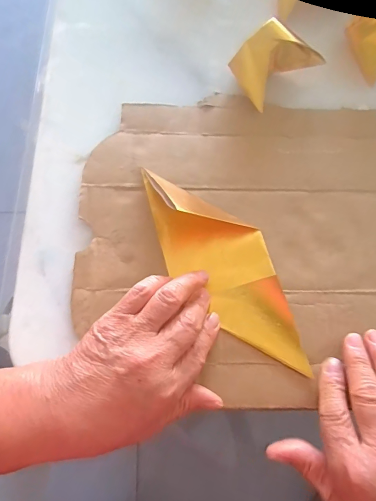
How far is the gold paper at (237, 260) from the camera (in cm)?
31.0
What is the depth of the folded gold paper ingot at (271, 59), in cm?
35.0
